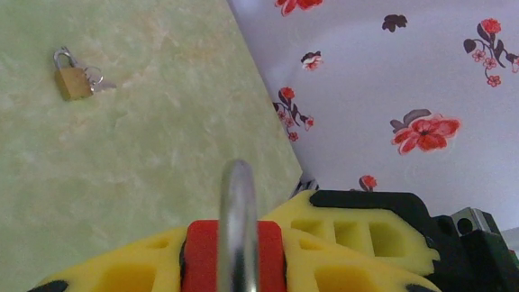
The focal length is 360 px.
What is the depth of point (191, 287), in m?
0.066
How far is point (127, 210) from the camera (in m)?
0.292
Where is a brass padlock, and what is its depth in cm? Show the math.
Position in the image: (71, 79)
Edge pixels: (58, 51), (80, 98)
Size in the image = sqrt((80 - 58)^2 + (98 - 51)^2) = 52 px
Physical size: about 4.4 cm
Distance from the camera = focal length * physical size / size in the image = 360 * 4.4 / 52 = 30.5 cm
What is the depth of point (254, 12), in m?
0.743
